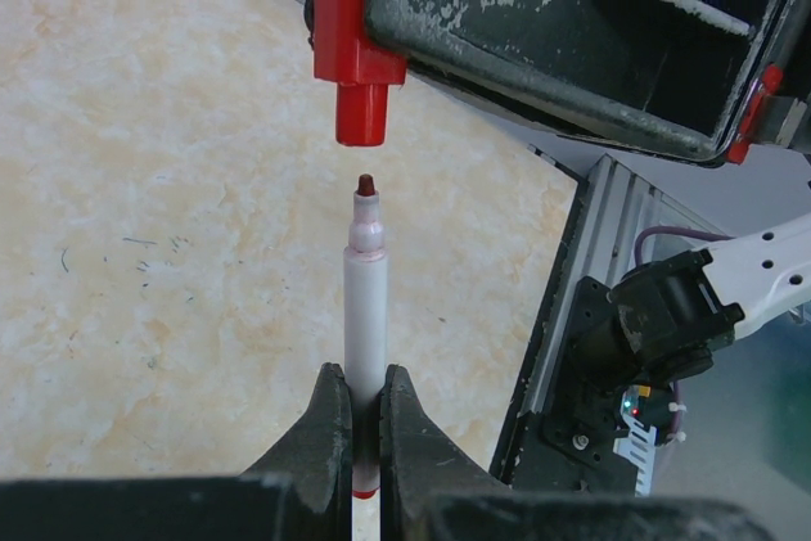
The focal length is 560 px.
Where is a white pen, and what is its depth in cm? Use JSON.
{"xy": [365, 289], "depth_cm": 11.5}
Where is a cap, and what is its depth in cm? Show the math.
Pixel: (360, 80)
Edges: (314, 73), (405, 73)
Apparent span = 405 − 314 = 91 px
Actual span ≈ 1.5 cm
Depth = focal length × actual span ÷ apparent span = 560 × 1.5 ÷ 91 = 9.2 cm
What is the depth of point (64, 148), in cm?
44.6
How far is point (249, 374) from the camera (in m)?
0.414
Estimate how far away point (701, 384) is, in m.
0.572
